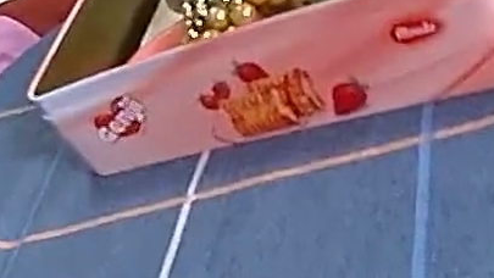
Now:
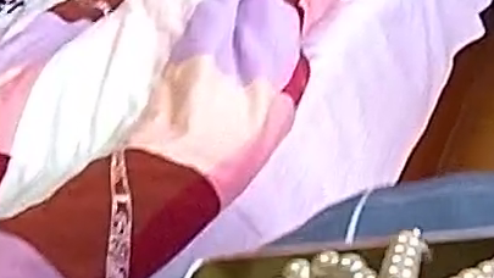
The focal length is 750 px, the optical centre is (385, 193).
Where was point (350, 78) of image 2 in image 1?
out of view
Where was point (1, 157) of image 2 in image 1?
out of view
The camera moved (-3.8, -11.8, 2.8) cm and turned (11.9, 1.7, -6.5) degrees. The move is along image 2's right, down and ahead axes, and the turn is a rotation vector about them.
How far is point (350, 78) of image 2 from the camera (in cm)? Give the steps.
In image 1: out of view, so can't triangulate
Depth by eye ~ 117.2 cm
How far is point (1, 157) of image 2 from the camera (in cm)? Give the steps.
In image 1: out of view, so can't triangulate
Depth by eye ~ 84.2 cm
